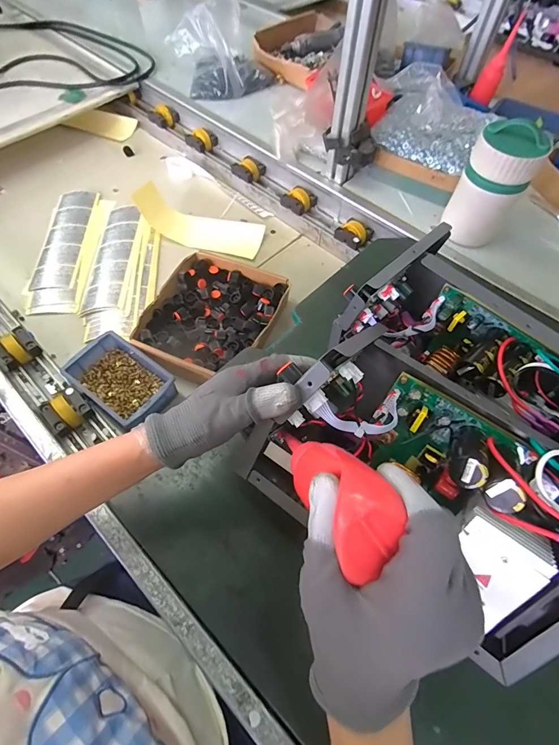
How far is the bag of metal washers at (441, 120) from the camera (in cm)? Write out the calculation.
Endpoints: (384, 83), (475, 141)
Real size: about 19.2 cm
Size in the image = sqrt((475 - 384)^2 + (141 - 83)^2) = 108 px
Focal length: about 370 px
Distance from the camera = focal length * real size / size in the image = 370 * 19.2 / 108 = 65.8 cm
